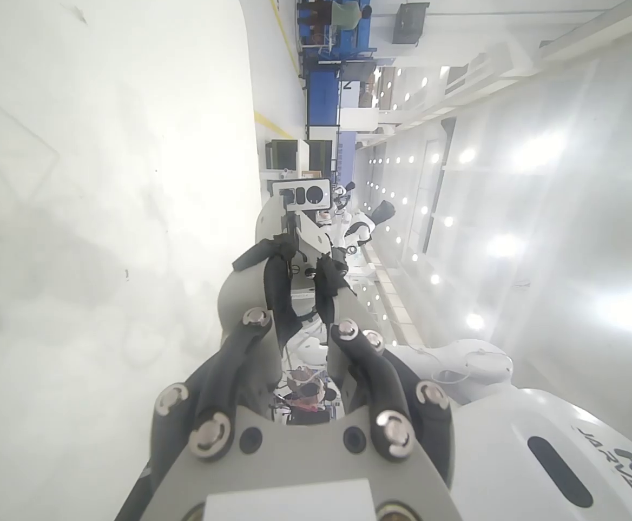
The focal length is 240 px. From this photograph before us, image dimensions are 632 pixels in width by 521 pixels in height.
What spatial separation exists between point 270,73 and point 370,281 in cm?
471.9

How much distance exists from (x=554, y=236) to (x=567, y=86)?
218.5 centimetres

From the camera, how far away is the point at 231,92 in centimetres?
48.2

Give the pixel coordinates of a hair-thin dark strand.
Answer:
[288,360]

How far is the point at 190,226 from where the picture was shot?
34.6cm

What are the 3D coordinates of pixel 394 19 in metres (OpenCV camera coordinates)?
(1.341, -4.164, 4.371)

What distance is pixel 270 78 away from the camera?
3.249 meters

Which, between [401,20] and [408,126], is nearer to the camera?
[401,20]

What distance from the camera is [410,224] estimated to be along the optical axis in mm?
6576

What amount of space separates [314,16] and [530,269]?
5.611m

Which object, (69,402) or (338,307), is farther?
(69,402)

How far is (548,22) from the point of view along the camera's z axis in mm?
3892

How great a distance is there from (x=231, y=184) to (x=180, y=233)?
205 mm

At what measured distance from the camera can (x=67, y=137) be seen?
180 millimetres

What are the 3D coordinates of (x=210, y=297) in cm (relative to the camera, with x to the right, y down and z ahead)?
(-18.2, 6.5, 40.5)

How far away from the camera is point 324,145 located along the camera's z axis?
3.019 m

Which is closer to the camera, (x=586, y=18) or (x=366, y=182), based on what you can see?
(x=586, y=18)

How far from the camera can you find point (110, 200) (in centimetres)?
21.6
